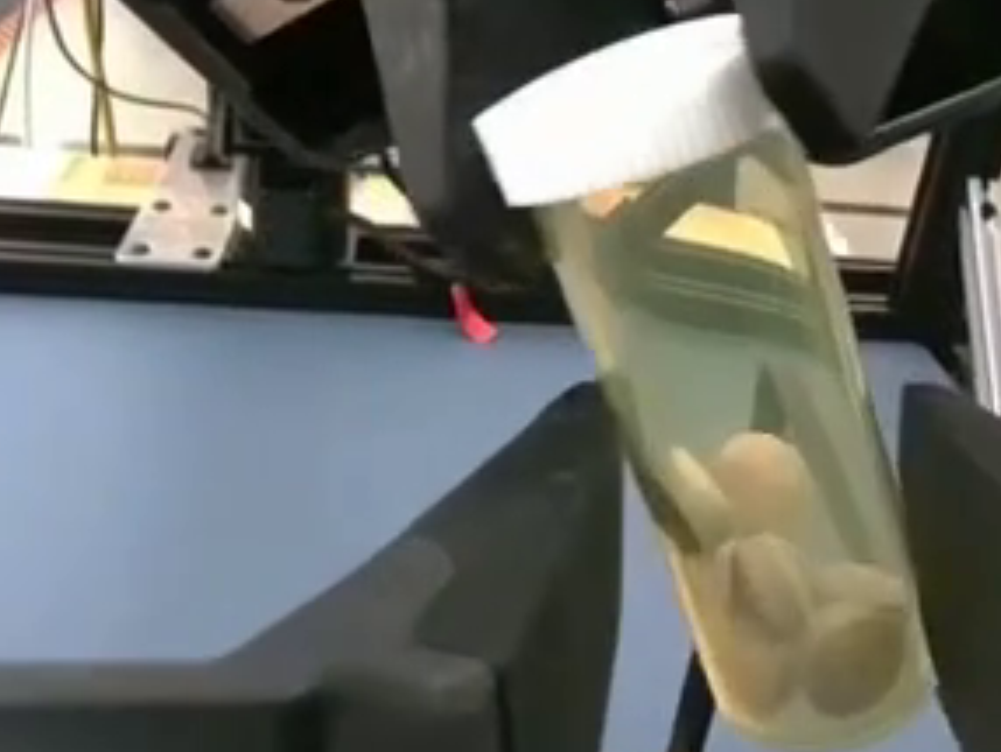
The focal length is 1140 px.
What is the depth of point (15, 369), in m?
0.500
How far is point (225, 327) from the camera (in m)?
0.559
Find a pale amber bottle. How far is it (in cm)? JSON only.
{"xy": [736, 417], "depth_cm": 8.7}
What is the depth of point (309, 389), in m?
0.521
